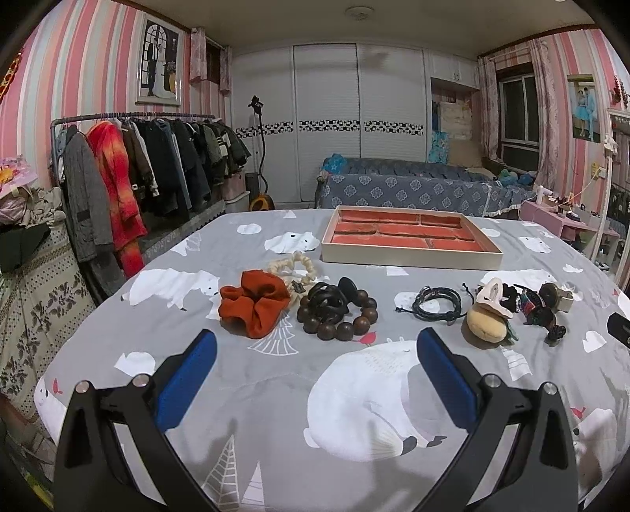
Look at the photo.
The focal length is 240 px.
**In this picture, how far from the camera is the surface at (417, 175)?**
I'd say 2.58m.

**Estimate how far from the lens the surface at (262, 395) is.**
Close to 0.18m.

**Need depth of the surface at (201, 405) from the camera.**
0.17m or so.

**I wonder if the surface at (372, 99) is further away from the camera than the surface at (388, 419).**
Yes.

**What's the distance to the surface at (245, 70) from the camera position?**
It's about 2.72m away.

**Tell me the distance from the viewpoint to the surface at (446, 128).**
Its depth is about 2.94m.

